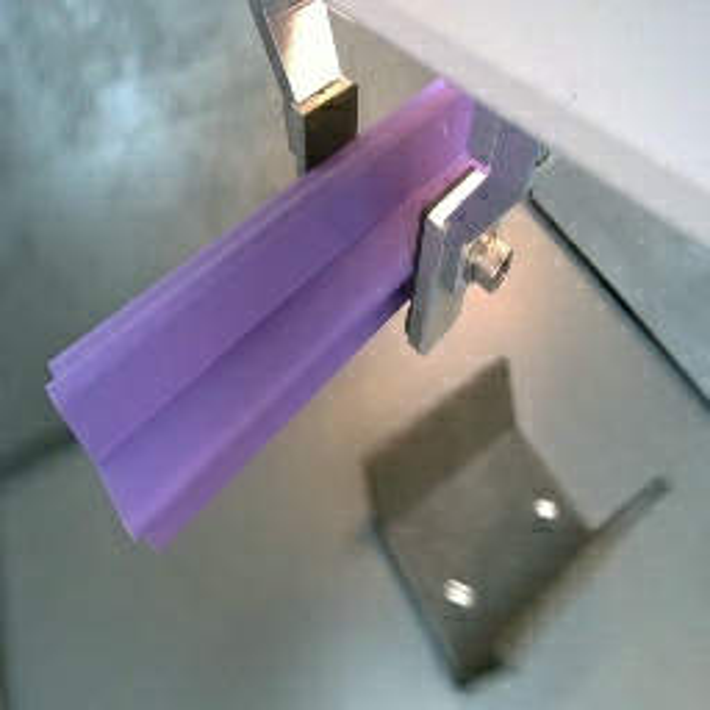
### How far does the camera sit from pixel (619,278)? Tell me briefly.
Estimated at 15.1 inches.

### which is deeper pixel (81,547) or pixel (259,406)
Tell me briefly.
That would be pixel (81,547).

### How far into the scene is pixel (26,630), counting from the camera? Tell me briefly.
The depth is 9.3 inches.

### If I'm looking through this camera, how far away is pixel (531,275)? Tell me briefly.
15.5 inches.

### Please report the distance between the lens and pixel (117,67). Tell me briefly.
10.9 inches, roughly.

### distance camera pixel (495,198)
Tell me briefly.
Depth: 4.4 inches.

